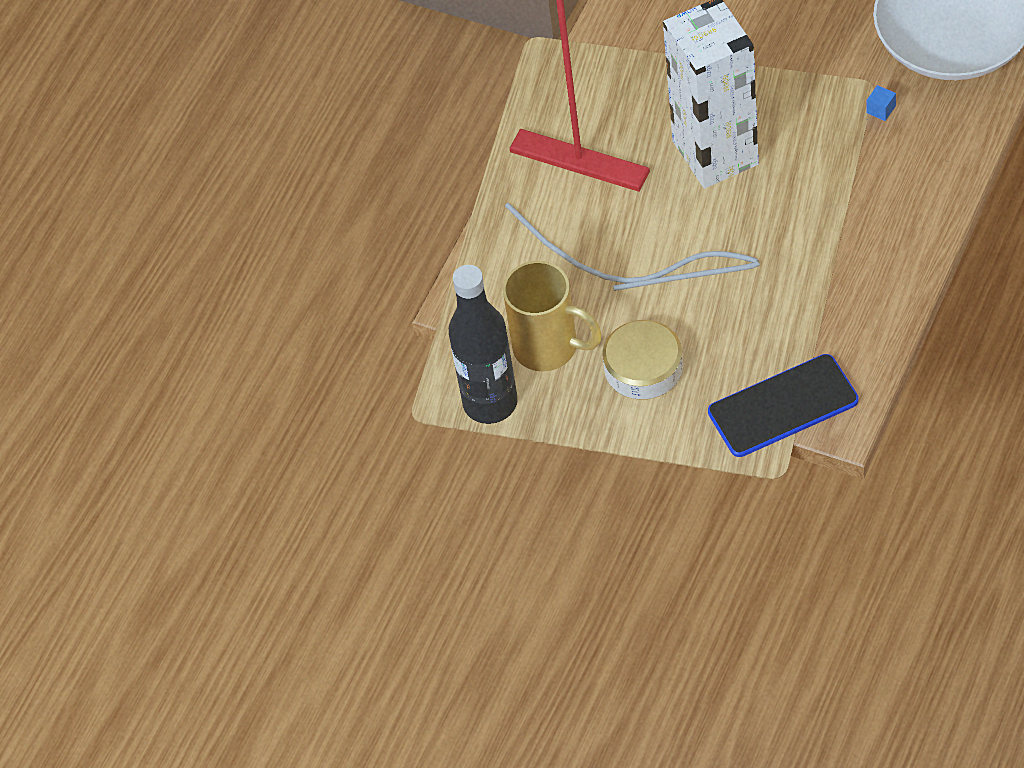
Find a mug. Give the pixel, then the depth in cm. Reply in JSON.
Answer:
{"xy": [544, 316], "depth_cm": 320.4}

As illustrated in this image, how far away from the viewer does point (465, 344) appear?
3.14m

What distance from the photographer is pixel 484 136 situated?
4.34m

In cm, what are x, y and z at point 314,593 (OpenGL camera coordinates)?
(-25.6, -27.2, -395.2)

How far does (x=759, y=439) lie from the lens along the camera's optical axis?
320.8 cm

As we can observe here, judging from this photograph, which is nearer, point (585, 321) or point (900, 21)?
point (585, 321)

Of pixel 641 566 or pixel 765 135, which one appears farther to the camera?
pixel 641 566

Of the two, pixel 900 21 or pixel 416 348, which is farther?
pixel 416 348

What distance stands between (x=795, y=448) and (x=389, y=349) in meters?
1.05

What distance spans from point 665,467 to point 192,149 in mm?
879

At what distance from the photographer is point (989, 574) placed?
3875 mm

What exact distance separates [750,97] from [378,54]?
48.38 inches

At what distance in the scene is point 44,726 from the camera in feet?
12.73

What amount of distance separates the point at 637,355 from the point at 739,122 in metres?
0.29

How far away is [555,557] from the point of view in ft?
12.95

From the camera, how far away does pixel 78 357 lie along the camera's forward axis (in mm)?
4193

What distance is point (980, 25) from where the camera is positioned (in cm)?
349.3

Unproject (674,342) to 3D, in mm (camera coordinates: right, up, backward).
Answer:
(174, 44, -3253)
